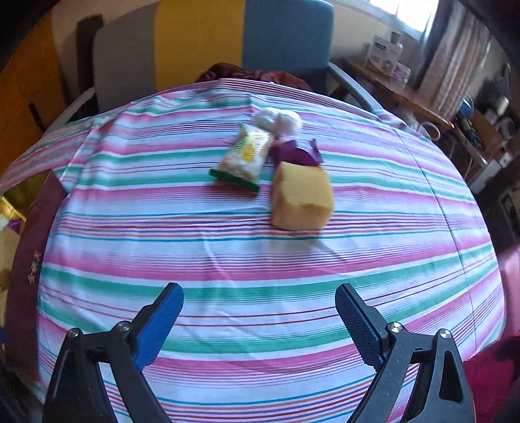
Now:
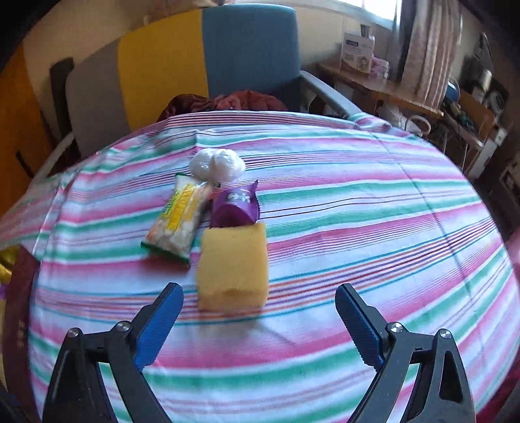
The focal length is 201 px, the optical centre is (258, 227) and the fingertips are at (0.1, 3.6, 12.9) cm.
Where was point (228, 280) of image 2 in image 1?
[306, 198]
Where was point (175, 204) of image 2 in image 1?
[248, 143]
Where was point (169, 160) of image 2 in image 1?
[225, 113]
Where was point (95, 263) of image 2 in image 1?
[148, 187]
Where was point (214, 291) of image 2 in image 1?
[298, 202]
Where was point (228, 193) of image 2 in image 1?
[296, 141]
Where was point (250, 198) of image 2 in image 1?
[313, 148]
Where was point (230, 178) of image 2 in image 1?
[293, 133]
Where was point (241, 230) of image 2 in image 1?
[310, 168]
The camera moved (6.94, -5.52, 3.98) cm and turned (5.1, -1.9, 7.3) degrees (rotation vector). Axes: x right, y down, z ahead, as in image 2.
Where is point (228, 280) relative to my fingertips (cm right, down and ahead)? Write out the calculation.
Match in image 1: (306, 198)
Lens distortion: small
Without the rotation = (306, 198) rotated by (-5.1, 1.9, -7.3) degrees = (310, 210)
Disparity in x = 310 - 228 = 82 px
Pixels from centre = 310 - 258 = 52 px
Depth = (focal length × move right - pixels from centre × move ahead) / disparity = (201 × 6.94 - 52 × 3.98) / 82 = (1394.94 - 206.96) / 82 = 1187.98 / 82 = 14.5 cm
Right of the camera ≈ -2.3 cm
Down from the camera ≈ 3.9 cm
Offset = (right, down, depth) - fingertips = (-2.3, 3.9, 14.5) - (0.1, 3.6, 12.9) = (-2.4, 0.3, 1.6) cm
Between the fingers? maybe
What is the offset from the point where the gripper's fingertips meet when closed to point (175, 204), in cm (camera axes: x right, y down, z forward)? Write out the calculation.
Match in image 1: (248, 143)
Lens distortion: small
Without the rotation = (248, 143) rotated by (-5.1, 1.9, -7.3) degrees = (246, 165)
Disparity in x = 246 - 175 = 71 px
Pixels from centre = 246 - 258 = -12 px
Depth = (focal length × move right - pixels from centre × move ahead) / disparity = (201 × 6.94 - (-12) × 3.98) / 71 = (1394.94 - (-47.76)) / 71 = 1442.7 / 71 = 20.3 cm
Right of the camera ≈ -9.0 cm
Down from the camera ≈ -2.5 cm
Offset = (right, down, depth) - fingertips = (-9.0, -2.5, 20.3) - (0.1, 3.6, 12.9) = (-9.1, -6.1, 7.4) cm
Between the fingers? no
